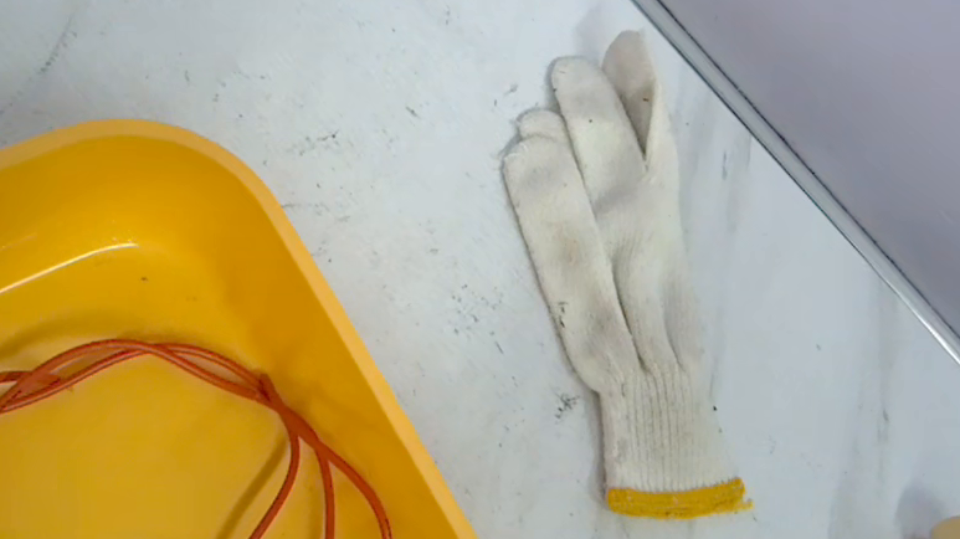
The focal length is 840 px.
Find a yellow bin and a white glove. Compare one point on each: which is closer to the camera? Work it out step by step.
Yellow bin: at (102, 232), depth ≈ 29.4 cm
White glove: at (591, 165), depth ≈ 38.9 cm
Comparison: 29.4 < 38.9
Answer: yellow bin
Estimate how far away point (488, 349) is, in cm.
35.0
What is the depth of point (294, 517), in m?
0.29
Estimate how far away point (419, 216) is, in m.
0.36
